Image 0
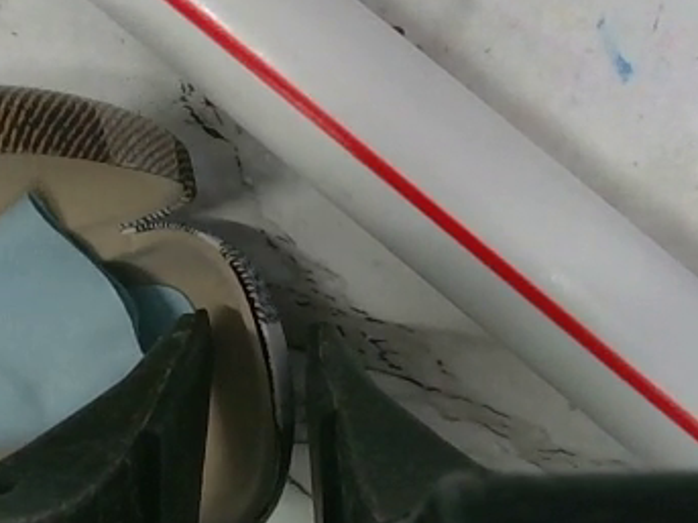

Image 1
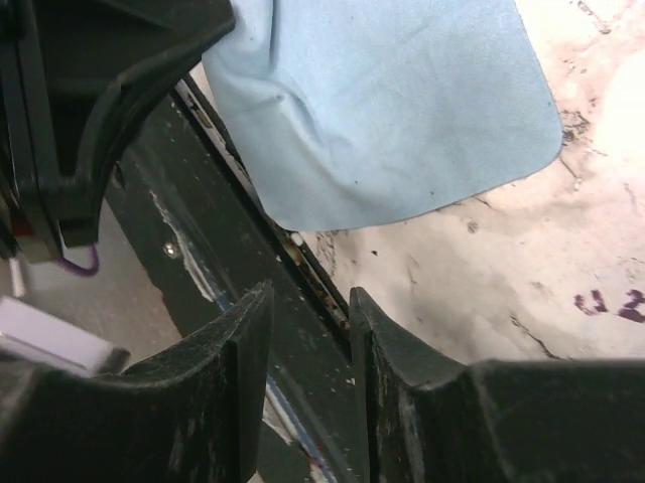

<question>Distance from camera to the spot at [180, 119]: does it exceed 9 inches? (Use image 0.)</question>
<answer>No</answer>
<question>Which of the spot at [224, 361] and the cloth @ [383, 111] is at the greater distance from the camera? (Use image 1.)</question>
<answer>It's the cloth @ [383, 111].</answer>
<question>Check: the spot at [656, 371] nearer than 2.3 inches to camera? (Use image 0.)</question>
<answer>No</answer>
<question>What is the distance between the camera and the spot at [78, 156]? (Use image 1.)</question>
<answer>4.3 inches or so.</answer>
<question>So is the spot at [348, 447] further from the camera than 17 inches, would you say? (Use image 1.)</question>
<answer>No</answer>
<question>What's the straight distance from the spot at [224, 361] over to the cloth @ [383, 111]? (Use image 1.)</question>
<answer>Straight line: 4.6 inches.</answer>
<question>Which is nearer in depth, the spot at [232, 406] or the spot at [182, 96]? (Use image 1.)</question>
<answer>The closer one is the spot at [232, 406].</answer>
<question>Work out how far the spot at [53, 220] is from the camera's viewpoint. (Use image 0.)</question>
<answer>5.7 inches.</answer>
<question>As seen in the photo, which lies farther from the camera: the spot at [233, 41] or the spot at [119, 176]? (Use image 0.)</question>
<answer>Farther: the spot at [119, 176]</answer>
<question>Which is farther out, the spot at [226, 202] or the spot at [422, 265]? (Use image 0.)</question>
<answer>The farther one is the spot at [226, 202].</answer>
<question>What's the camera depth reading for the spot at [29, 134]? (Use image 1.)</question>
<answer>About 4.1 inches.</answer>
